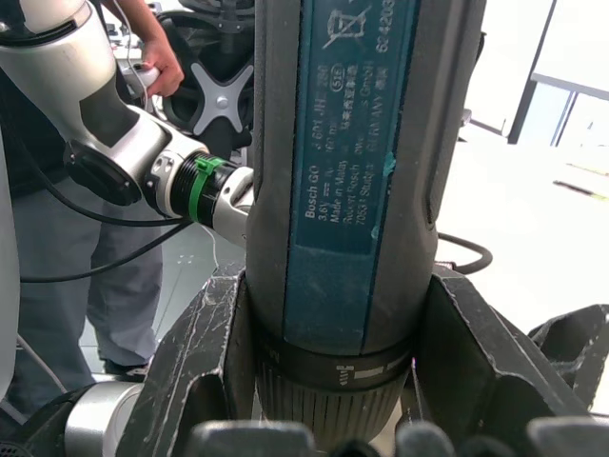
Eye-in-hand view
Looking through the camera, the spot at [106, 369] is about ninety-three centimetres away.
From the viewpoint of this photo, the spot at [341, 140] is six centimetres away.
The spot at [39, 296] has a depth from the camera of fifty-seven centimetres.
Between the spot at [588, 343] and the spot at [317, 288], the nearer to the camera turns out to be the spot at [317, 288].
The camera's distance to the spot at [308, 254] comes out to six centimetres.
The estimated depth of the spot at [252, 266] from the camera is seven centimetres.
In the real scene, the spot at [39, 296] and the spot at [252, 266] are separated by sixty-five centimetres, point to point.
